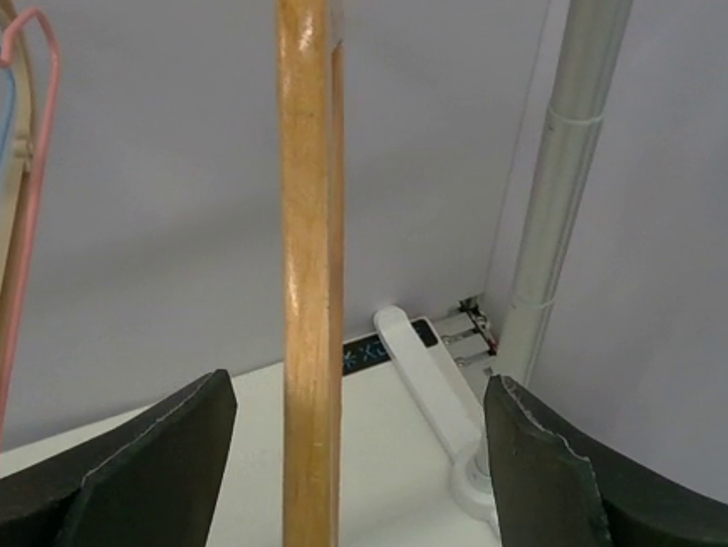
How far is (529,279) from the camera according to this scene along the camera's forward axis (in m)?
0.317

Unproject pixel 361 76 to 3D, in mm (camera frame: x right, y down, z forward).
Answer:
(-1, -130, 444)

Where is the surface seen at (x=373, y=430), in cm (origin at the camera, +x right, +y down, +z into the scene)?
(0.8, 13.8, 56.8)

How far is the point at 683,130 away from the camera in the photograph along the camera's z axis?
371 millimetres

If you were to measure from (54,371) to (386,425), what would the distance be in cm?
27.6

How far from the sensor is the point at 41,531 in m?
0.069

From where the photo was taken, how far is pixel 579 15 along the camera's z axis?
0.221m

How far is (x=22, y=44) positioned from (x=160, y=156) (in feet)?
0.381

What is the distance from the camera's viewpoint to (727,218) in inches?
14.18

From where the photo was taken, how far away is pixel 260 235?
51.0cm

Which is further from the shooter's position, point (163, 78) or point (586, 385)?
point (586, 385)

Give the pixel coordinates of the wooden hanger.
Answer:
(304, 328)

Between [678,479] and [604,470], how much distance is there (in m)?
0.434

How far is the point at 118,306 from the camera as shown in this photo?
0.503 m

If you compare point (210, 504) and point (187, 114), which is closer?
point (210, 504)

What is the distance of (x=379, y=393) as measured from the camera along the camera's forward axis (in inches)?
23.39

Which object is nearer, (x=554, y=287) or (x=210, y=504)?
(x=210, y=504)

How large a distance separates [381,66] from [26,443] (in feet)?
1.424
